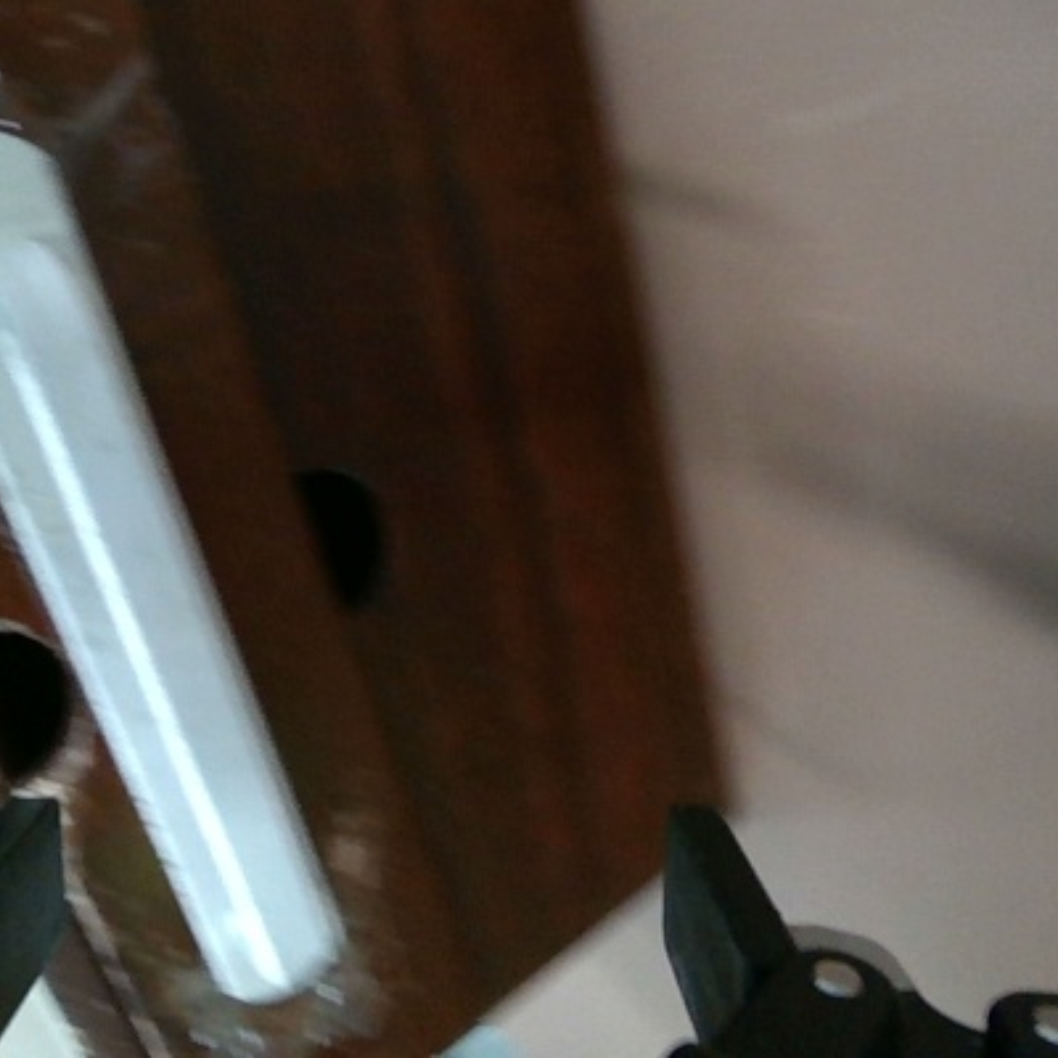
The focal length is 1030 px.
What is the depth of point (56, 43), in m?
0.19
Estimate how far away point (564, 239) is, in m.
0.27
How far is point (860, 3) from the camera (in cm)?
19.7
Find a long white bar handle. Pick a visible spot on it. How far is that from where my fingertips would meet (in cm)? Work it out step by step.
Where the fingertips would meet: at (354, 766), depth ≈ 16.3 cm
Long white bar handle: at (91, 559), depth ≈ 20.8 cm
Ahead = object depth - fingertip depth = 20.8 - 16.3 = 4.5 cm
Right of the fingertips ≈ -5.7 cm
Down from the fingertips ≈ -2.8 cm
Straight-line distance = sqrt(ahead^2 + right^2 + down^2) = sqrt(4.5^2 + (-5.7)^2 + (-2.8)^2) = 7.8 cm
